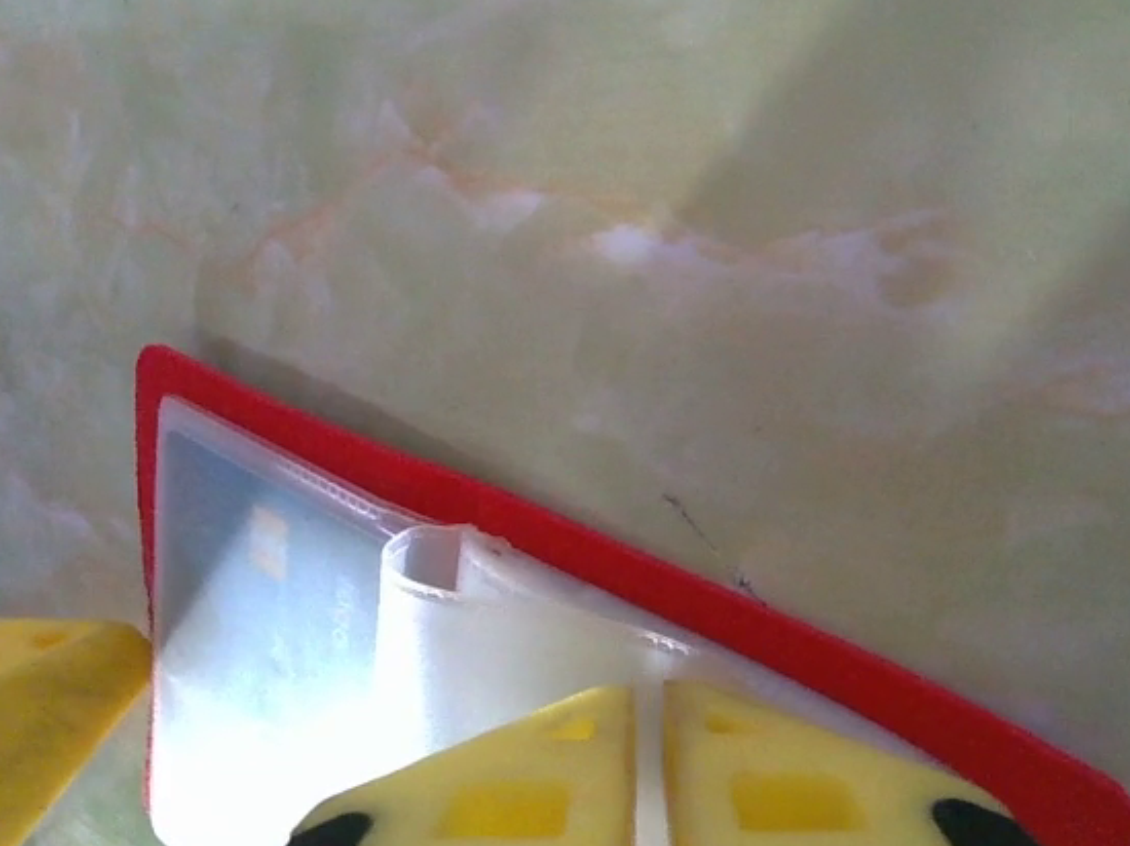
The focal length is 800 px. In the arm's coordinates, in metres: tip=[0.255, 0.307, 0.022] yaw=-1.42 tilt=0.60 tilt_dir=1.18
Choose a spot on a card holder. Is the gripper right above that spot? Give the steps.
Card holder: pixel (796, 635)
Where the gripper would land: (691, 685)
Gap right in the picture: about 0.014 m
Gap up in the picture: about 0.010 m
Picture right, in the arm's axes = (cos(yaw), sin(yaw)) = (cos(-1.42), sin(-1.42)) = (0.150, -0.989)
Picture up, in the arm's axes = (-sin(yaw), cos(yaw)) = (0.989, 0.150)
Move = gap right * picture right + gap up * picture up = 0.014 * (0.150, -0.989) + 0.010 * (0.989, 0.150) = (0.012, -0.012) m
Goal = tip + move = (0.255, 0.307) + (0.012, -0.012) = (0.267, 0.295) m
Distance to move = sqrt(0.012^2 + (-0.012)^2) = 0.017 m
Lined up (within 0.02 m)? 0.017 < 0.02, so yes
